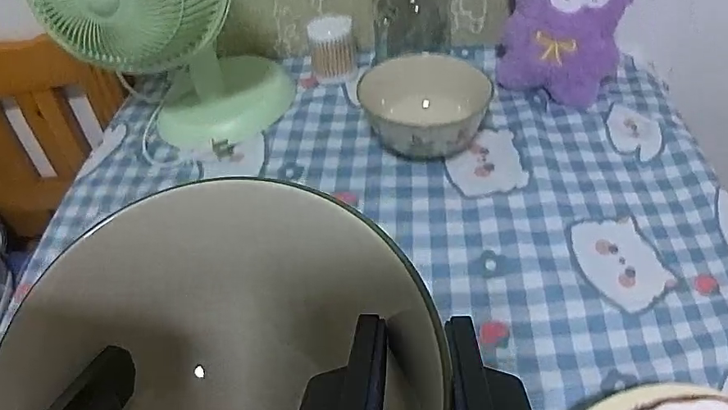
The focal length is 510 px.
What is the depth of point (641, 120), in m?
0.51
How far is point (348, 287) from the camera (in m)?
0.13
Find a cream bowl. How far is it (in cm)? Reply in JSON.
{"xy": [425, 101], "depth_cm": 49.6}
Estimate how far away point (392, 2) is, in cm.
49.5
